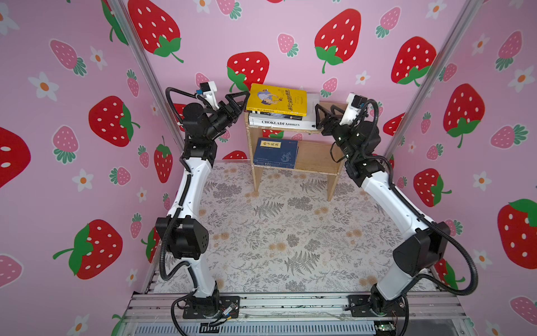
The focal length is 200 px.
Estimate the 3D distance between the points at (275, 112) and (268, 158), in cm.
23.6
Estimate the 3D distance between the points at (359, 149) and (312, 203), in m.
0.53
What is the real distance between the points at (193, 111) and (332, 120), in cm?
39.7
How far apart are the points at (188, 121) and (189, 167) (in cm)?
12.2
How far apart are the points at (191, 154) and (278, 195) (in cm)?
58.0
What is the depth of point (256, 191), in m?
1.09
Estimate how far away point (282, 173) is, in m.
1.19
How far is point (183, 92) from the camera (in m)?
0.61
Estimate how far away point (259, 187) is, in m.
1.12
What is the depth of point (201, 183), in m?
0.56
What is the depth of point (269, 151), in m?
0.92
